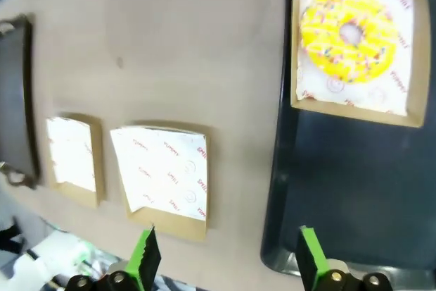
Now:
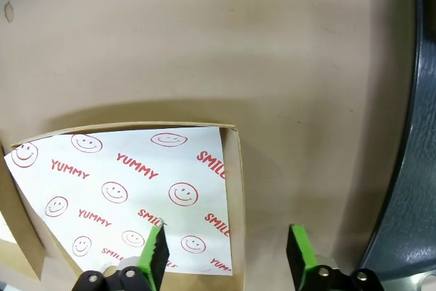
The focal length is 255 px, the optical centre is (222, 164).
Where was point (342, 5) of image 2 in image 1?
[261, 88]
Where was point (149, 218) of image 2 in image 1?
[172, 177]
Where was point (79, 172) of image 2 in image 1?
[144, 147]
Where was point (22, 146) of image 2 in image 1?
[120, 128]
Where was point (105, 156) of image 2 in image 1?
[158, 141]
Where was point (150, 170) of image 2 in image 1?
[176, 152]
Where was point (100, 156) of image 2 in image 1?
[156, 141]
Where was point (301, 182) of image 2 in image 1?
[242, 169]
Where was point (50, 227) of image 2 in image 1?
[121, 171]
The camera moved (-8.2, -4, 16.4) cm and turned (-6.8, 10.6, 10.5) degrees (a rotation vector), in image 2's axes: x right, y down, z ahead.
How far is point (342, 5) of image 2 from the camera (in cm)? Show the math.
In image 1: (261, 88)
Lens distortion: too large to triangulate
Estimated depth ≈ 9.6 cm
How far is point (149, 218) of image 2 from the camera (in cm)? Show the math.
In image 1: (172, 177)
Lens distortion: small
Corrected for the turn = (172, 177) rotated by (6.8, -10.6, -10.5) degrees = (121, 161)
Disparity in y = 161 - 218 = -57 px
Pixels from centre = 161 - 164 = -3 px
Depth = (focal length × move down - pixels from centre × move ahead) / disparity = (255 × (-4) - (-3) × 16.4) / (-57) = (-1020 - (-49.2)) / (-57) = -970.8 / (-57) = 17.0 cm
